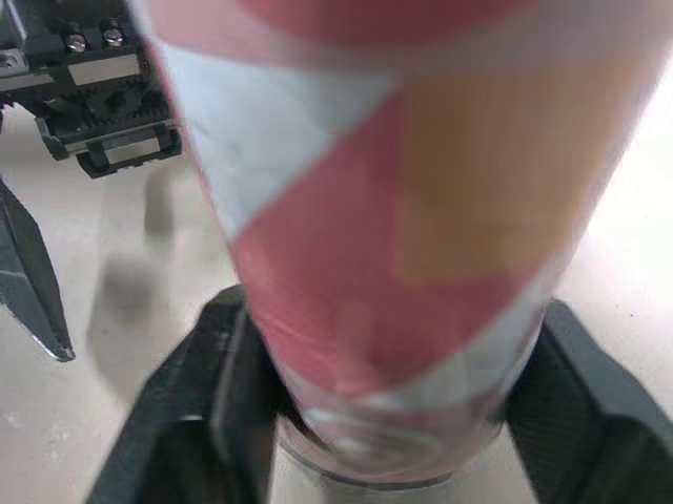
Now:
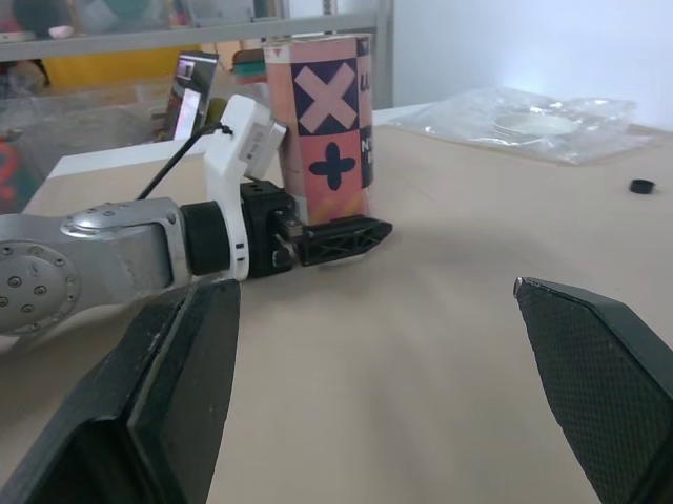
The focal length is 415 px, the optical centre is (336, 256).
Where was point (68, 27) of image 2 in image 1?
out of view
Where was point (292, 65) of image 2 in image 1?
out of view
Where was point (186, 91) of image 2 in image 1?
out of view
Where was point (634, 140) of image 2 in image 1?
out of view
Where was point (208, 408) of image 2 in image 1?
on the gripper
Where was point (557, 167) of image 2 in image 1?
out of view
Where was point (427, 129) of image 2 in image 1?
out of view
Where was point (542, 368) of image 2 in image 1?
on the gripper
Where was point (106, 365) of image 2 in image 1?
on the gripper
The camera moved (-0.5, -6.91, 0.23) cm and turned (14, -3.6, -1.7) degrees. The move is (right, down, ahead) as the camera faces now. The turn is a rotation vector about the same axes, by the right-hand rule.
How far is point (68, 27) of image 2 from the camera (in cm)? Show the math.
In image 1: out of view, so can't triangulate
Depth by eye ≈ 89.9 cm
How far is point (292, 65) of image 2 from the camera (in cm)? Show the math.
In image 1: out of view, so can't triangulate
Depth by eye ≈ 23.7 cm
